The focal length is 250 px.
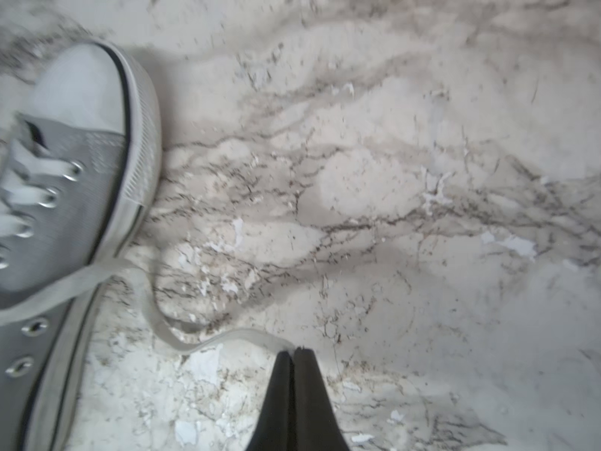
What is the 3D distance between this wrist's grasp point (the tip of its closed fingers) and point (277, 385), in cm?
2.1

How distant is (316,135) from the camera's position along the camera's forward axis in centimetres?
17.2

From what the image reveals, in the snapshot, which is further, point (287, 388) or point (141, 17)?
point (141, 17)

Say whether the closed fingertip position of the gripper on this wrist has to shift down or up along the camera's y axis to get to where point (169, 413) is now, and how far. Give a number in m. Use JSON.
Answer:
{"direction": "down", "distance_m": 0.055}

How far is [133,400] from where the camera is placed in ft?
0.486

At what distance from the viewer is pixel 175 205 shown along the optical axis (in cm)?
16.5

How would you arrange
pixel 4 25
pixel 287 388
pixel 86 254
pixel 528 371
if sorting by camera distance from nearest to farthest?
1. pixel 287 388
2. pixel 86 254
3. pixel 528 371
4. pixel 4 25

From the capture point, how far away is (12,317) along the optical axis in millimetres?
107

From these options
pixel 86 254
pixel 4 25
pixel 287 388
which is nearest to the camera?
pixel 287 388

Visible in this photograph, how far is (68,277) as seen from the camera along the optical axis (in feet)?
0.401

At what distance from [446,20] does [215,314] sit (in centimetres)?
24.7

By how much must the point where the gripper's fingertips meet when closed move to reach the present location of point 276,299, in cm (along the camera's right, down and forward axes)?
(-1.1, -0.7, 6.1)

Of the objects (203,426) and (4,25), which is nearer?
(203,426)

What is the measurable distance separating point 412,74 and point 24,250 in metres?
0.244

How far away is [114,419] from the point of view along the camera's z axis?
14.7 cm

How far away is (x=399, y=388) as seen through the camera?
0.150 m

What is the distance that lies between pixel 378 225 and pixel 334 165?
47 mm

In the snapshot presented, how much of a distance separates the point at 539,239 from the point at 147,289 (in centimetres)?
24.6

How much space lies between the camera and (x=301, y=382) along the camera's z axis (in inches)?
3.05

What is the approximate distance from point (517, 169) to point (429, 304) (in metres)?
0.100

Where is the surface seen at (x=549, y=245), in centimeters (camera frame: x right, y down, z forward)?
(15.1, 1.1, 16.2)

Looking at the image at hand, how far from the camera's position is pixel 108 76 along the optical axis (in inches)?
5.29

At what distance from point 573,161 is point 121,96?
0.913ft

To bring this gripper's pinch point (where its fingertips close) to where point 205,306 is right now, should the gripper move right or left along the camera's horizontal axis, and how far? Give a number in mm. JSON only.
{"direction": "left", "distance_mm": 56}

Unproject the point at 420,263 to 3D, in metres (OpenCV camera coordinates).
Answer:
(0.073, 0.022, 0.160)

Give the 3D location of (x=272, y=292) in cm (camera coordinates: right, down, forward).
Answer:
(-1.8, 3.9, 15.7)
